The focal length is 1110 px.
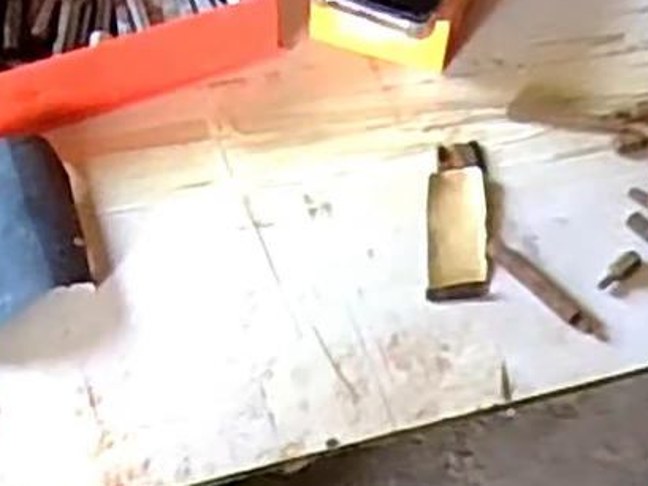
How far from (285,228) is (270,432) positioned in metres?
0.121

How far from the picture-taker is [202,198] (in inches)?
24.73

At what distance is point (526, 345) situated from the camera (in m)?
0.590

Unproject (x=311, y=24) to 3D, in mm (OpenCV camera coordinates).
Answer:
(-8, -138, 694)

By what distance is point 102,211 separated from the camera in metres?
0.615

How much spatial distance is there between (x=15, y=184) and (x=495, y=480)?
0.582m

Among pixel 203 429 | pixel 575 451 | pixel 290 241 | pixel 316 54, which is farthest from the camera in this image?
pixel 575 451

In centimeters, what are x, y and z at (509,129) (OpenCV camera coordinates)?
(11.0, -6.8, 66.5)

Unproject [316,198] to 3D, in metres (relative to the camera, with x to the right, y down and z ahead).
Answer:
(-0.005, -0.026, 0.634)

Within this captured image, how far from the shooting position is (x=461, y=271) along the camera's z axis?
0.610 meters

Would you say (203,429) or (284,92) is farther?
(284,92)

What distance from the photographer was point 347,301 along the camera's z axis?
600mm

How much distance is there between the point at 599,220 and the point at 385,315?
135 mm

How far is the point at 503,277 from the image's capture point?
1.994 feet

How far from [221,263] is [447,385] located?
0.138 meters

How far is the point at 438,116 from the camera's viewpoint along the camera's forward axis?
2.188 feet

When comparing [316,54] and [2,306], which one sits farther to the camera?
[316,54]

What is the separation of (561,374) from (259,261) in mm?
170

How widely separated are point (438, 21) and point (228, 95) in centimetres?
13.2

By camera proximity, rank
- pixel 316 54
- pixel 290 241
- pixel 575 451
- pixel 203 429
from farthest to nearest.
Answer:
pixel 575 451 > pixel 316 54 > pixel 290 241 > pixel 203 429

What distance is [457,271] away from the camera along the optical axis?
0.610 meters

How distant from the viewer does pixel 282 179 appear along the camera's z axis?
2.098ft

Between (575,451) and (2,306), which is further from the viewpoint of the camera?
(575,451)
